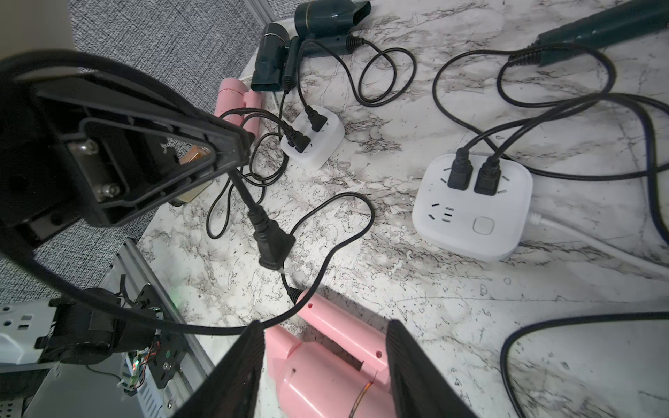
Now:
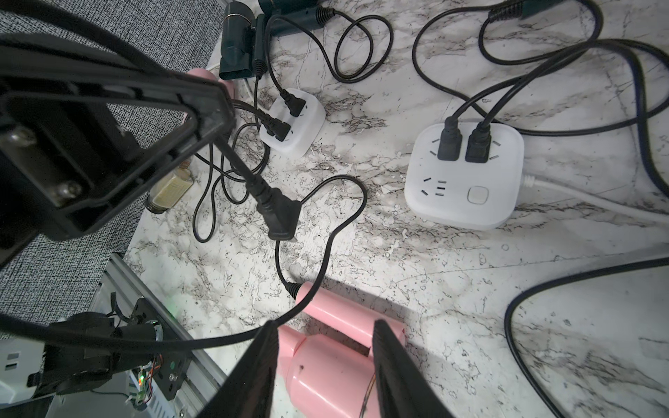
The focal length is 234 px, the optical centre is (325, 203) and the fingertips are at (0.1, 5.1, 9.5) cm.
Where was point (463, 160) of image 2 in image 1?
[472, 190]
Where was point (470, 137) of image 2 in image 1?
[481, 169]
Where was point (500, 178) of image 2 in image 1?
[507, 212]
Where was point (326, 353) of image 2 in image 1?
[319, 361]
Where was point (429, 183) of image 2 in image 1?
[436, 208]
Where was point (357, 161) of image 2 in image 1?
[370, 180]
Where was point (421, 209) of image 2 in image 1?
[427, 233]
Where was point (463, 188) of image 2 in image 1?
[469, 218]
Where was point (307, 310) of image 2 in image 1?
[305, 317]
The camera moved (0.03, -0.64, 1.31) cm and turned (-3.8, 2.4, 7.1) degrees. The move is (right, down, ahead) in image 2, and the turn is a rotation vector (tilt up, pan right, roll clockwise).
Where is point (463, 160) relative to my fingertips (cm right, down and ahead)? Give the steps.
Same point in image 1: (472, 190)
Lens distortion: small
Corrected for the turn = (472, 190) rotated by (3.8, -2.4, -7.1) degrees = (456, 158)
Parallax in x = 456 - 463 = -7 px, too small to triangulate
Depth by eye: about 23.6 cm
Right of the camera: about 13.9 cm
Down from the camera: about -4.0 cm
From the fingertips = (right, down, depth) - fingertips = (13.9, -4.0, 23.6) - (0.1, 5.1, 9.5) = (13.8, -9.1, 14.1) cm
If I closed now, would that point be between the fingertips? no
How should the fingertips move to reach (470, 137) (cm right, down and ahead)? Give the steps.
Same point in image 1: (481, 169)
Lens distortion: small
Corrected for the turn = (481, 169) rotated by (3.8, -2.4, -7.1) degrees = (463, 136)
Parallax in x = 463 - 470 = -7 px, too small to triangulate
Depth by eye: about 21.5 cm
Right of the camera: about 13.4 cm
Down from the camera: about -5.6 cm
From the fingertips = (right, down, depth) - fingertips = (13.4, -5.6, 21.5) - (0.1, 5.1, 9.5) = (13.3, -10.7, 12.0) cm
If I closed now, would that point be between the fingertips? no
